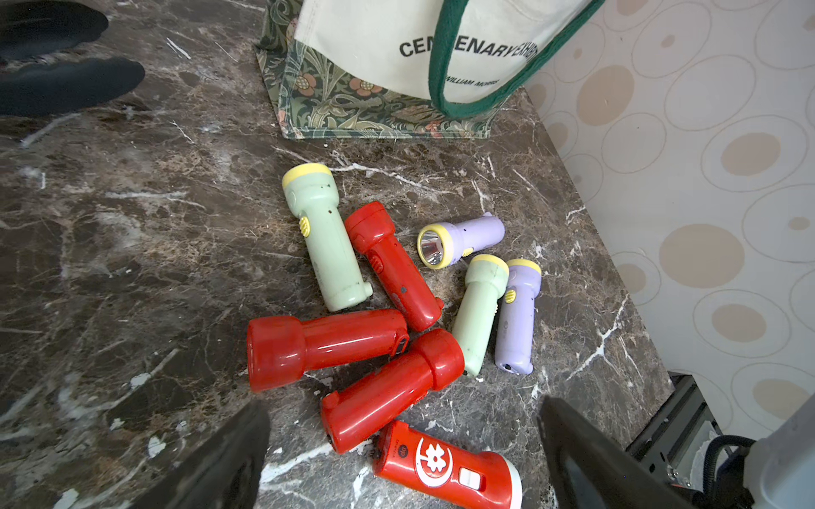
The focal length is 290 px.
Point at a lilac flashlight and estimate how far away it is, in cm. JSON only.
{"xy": [516, 320], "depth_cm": 31.3}
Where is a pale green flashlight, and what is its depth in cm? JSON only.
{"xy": [310, 188], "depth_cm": 24.0}
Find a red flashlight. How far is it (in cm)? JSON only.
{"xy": [369, 225], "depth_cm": 25.7}
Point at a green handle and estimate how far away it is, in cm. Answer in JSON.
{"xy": [456, 110], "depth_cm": 28.5}
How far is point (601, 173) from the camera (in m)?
0.602
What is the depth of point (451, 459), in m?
0.222
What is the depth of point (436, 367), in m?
0.237
